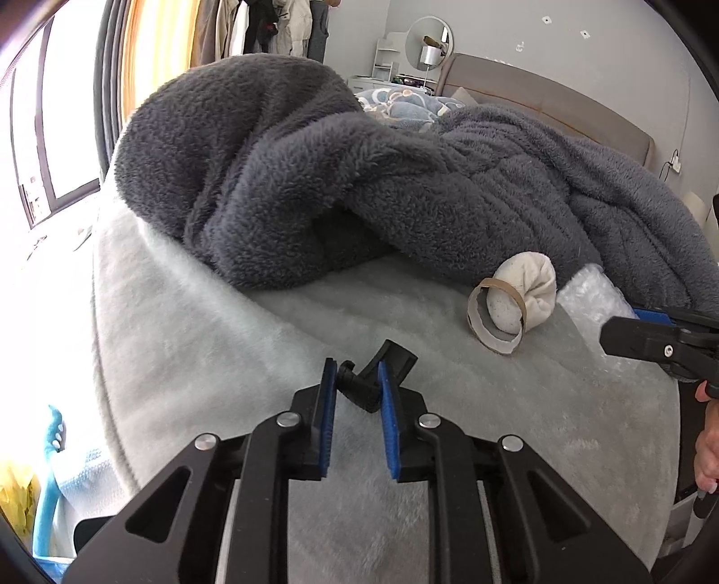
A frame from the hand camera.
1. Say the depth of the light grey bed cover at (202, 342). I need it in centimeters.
Looks like 14.7 centimeters.
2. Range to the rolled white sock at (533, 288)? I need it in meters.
It's about 0.190 meters away.
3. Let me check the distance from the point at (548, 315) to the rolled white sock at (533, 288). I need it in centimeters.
I'd say 2.7 centimeters.
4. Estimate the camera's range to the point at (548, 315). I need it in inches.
I'd estimate 7.4 inches.
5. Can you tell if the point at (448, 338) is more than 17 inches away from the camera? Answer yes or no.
No
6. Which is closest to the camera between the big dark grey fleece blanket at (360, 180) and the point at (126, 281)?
The big dark grey fleece blanket at (360, 180) is closest.
